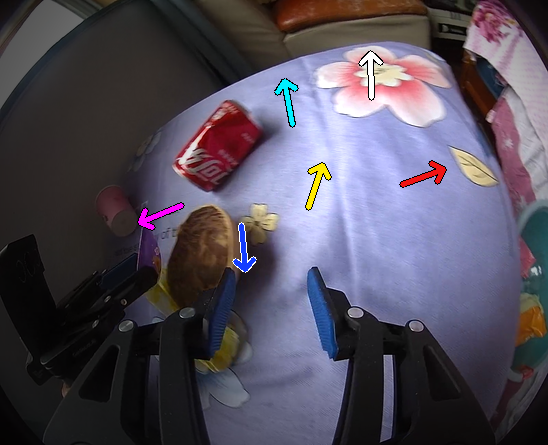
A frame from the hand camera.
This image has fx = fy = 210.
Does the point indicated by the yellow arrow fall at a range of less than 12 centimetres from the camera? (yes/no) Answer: No
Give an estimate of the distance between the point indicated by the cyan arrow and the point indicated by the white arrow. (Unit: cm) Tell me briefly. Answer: Estimated: 13 centimetres.
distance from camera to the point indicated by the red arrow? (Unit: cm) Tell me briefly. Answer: Roughly 13 centimetres from the viewpoint.
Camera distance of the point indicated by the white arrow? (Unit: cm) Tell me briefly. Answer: About 19 centimetres from the camera.
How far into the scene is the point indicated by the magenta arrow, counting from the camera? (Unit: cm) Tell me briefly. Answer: Maybe 31 centimetres.
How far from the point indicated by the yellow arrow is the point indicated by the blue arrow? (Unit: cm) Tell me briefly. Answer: About 12 centimetres, straight-line.
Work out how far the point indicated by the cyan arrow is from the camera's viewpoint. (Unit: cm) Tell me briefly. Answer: About 24 centimetres from the camera.
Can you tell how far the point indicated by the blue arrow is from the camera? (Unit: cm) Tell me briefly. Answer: The camera is 19 centimetres from the point indicated by the blue arrow.
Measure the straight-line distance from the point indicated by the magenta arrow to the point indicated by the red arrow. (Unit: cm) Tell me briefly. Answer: Looks like 41 centimetres.
